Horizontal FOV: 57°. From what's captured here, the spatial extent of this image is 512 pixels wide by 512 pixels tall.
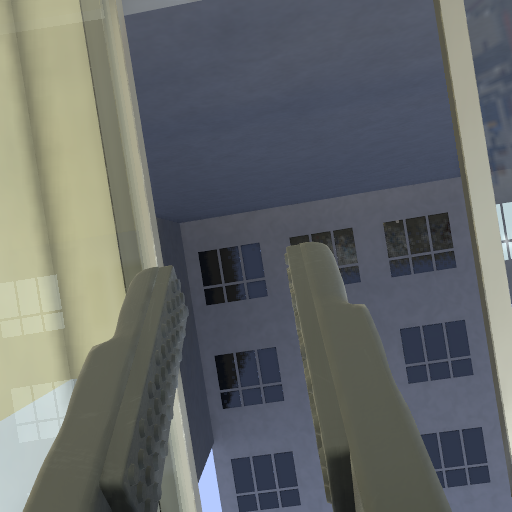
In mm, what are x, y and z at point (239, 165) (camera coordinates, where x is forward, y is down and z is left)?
(7255, -1396, 255)

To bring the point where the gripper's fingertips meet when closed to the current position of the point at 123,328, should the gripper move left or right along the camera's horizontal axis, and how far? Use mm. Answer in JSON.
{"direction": "left", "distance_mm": 21}

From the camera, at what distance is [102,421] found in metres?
0.074

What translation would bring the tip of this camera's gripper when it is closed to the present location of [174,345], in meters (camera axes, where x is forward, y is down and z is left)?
(-0.031, 0.021, 0.012)

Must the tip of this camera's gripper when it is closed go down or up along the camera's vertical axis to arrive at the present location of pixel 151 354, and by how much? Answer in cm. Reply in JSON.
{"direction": "down", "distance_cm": 2.0}

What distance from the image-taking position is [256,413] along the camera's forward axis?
1474.8 centimetres

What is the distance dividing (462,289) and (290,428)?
679.7 centimetres

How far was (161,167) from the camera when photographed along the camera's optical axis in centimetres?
652.8

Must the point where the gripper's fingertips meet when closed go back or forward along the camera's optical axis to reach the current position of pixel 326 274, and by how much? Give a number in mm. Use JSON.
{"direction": "back", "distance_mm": 34}

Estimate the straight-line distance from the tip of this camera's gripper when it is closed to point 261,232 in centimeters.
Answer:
1455.8

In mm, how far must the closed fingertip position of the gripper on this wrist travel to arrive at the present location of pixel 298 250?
28

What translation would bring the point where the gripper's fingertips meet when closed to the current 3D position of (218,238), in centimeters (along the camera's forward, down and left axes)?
(1463.3, -54.8, 117.2)

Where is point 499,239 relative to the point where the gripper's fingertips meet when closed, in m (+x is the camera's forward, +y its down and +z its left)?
(0.544, -0.022, -0.357)

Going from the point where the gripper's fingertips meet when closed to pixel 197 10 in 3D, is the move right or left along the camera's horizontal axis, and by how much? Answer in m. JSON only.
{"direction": "left", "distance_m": 0.323}

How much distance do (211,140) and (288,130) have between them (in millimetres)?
926

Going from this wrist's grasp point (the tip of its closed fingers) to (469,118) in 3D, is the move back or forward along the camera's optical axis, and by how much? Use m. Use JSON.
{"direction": "forward", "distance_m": 0.545}

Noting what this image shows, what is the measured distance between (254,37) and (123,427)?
3.345 m

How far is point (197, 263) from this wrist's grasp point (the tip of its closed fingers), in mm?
14804

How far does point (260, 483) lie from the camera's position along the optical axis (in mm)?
14745

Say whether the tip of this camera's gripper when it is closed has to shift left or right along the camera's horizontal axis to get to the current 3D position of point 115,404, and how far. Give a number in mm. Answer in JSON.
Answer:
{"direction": "left", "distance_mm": 17}
